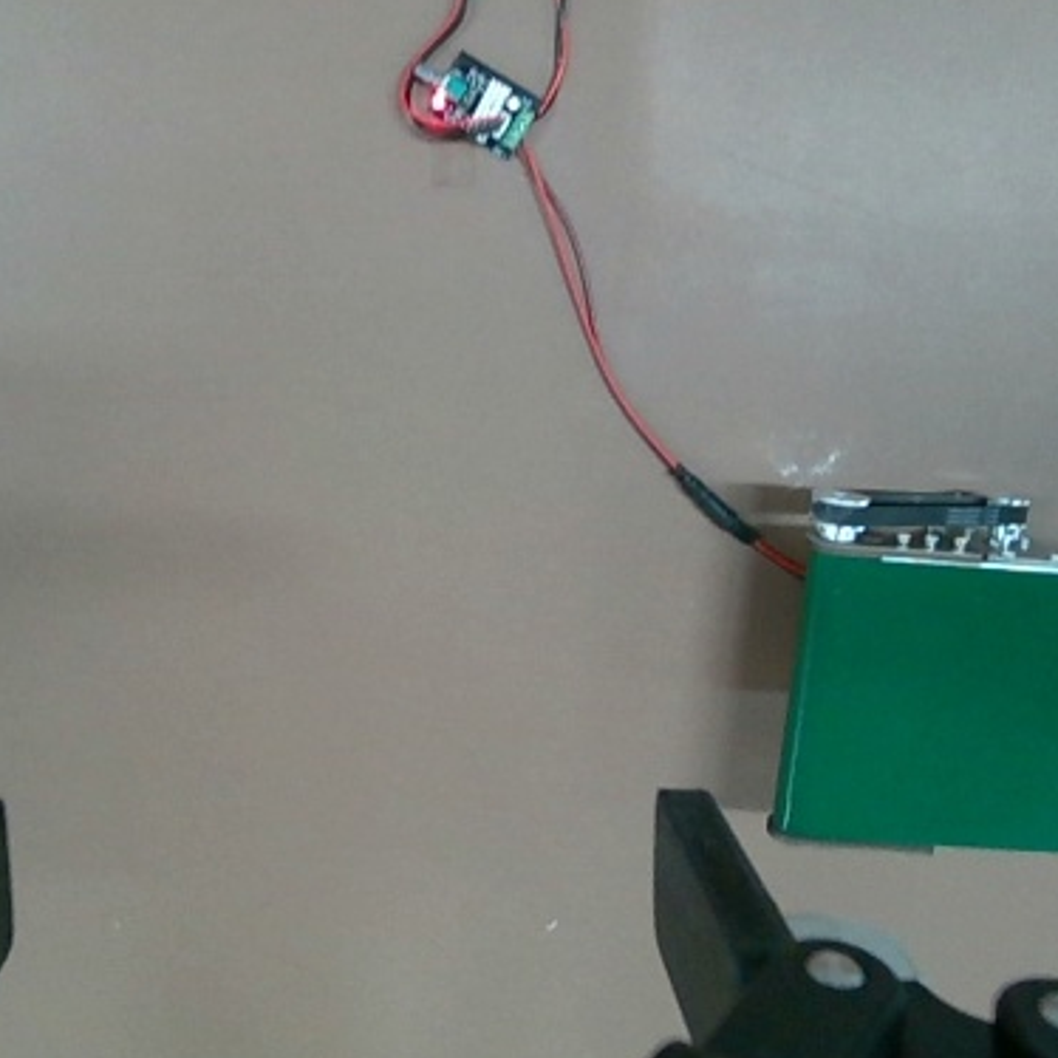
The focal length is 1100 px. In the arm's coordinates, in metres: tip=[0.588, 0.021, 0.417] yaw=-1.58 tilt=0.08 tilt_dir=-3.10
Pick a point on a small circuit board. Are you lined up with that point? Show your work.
Small circuit board: pixel (476, 97)
Going straight down, the gripper lands at: (385, 391)
Offset right in the image ≈ 0.049 m
Offset up in the image ≈ 0.150 m
Image right, in the arm's axes = (cos(yaw), sin(yaw)) = (cos(-1.58), sin(-1.58)) = (-0.009, -1.000)
Image up, in the arm's axes = (-sin(yaw), cos(yaw)) = (1.000, -0.009)
Move = offset right × image right + offset up × image up = 0.049 × (-0.009, -1.000) + 0.150 × (1.000, -0.009) = (0.150, -0.050) m
New position = tip + move = (0.588, 0.021) + (0.150, -0.050) = (0.738, -0.029) m
Length of the move = √(0.150² + (-0.050)²) = 0.158 m
Lined up (within 0.02 m)? 0.158 ≥ 0.02, so no
